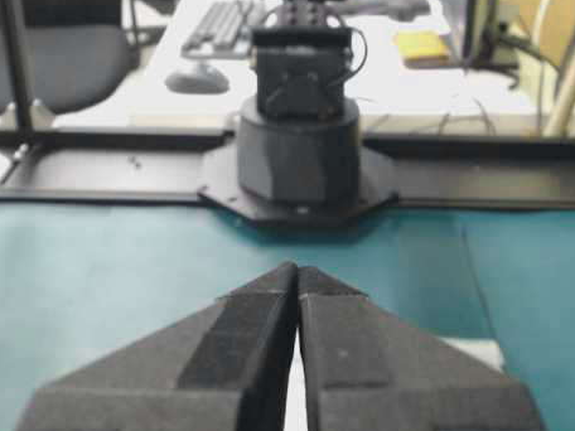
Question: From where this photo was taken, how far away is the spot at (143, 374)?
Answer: 9.6 cm

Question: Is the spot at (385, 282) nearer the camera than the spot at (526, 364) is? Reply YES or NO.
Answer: NO

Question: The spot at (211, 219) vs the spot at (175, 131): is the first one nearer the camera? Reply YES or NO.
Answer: YES

